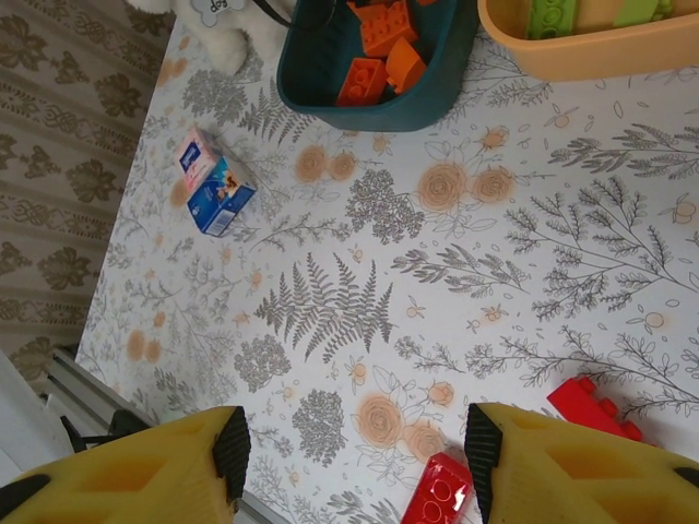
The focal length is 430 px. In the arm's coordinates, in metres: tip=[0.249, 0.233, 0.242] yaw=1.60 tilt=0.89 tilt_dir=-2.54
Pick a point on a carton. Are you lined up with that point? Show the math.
Carton: pixel (215, 183)
Where the gripper would land if it went straight down: (549, 391)
Offset right in the image ≈ -0.304 m
Offset up in the image ≈ 0.220 m
Image right, in the arm's axes = (cos(yaw), sin(yaw)) = (cos(1.60), sin(1.60)) = (-0.029, 1.000)
Image up, in the arm's axes = (-sin(yaw), cos(yaw)) = (-1.000, -0.029)
Move = offset right * image right + offset up * image up = -0.304 * (-0.029, 1.000) + 0.220 * (-1.000, -0.029) = (-0.211, -0.310) m
Goal = tip + move = (0.249, 0.233) + (-0.211, -0.310) = (0.038, -0.077) m
Distance to move = sqrt((-0.211)^2 + (-0.310)^2) = 0.375 m
Lined up (within 0.02 m)? 0.375 >= 0.02, so no
